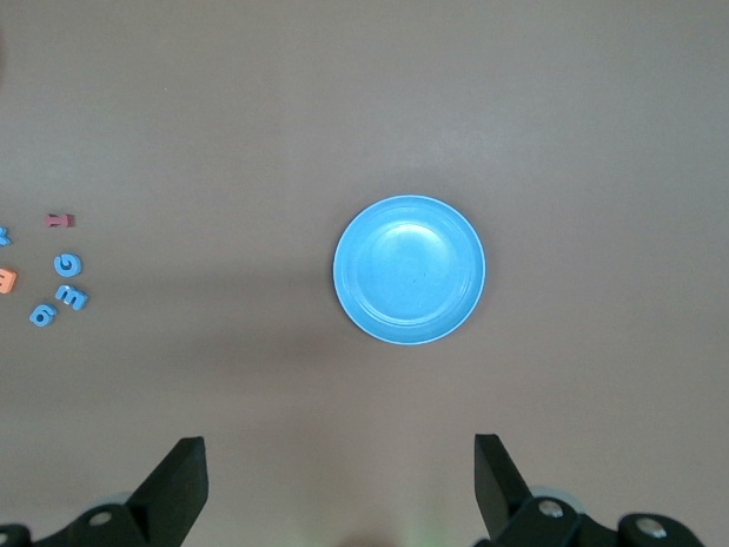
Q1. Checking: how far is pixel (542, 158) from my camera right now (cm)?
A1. About 59.0 centimetres

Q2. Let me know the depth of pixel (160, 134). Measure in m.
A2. About 0.595 metres

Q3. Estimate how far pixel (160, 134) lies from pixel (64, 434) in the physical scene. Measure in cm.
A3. About 45.9 centimetres

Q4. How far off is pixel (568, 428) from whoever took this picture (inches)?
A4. About 25.5 inches

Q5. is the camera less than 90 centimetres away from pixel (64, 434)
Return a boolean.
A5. True

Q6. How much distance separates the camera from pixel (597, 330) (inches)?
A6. About 24.6 inches

